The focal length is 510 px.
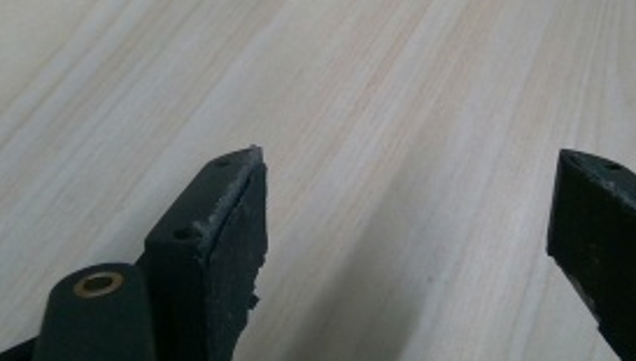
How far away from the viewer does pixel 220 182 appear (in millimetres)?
84

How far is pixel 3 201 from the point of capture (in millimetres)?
124

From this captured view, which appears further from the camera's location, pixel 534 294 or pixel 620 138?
pixel 620 138

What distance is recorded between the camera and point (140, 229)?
0.13 m

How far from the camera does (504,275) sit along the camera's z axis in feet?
0.45

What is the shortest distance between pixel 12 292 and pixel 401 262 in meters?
0.09

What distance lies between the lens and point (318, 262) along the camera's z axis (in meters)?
0.13

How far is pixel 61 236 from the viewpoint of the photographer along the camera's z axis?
0.12 meters

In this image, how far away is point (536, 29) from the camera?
17.2cm

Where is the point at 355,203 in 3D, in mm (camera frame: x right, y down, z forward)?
(11, 6, 139)

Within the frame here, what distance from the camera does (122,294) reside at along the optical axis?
0.07m

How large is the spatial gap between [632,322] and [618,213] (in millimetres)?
15

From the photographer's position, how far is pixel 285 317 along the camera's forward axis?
0.13 metres

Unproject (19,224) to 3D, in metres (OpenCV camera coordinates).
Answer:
(-0.068, 0.010, 0.123)

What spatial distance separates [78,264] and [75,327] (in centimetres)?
6.7

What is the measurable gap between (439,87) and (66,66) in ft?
0.35

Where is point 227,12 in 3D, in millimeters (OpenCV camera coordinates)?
(-27, -51, 152)

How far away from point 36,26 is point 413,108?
108mm

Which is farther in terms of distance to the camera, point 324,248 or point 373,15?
point 373,15

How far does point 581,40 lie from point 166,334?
0.562 ft
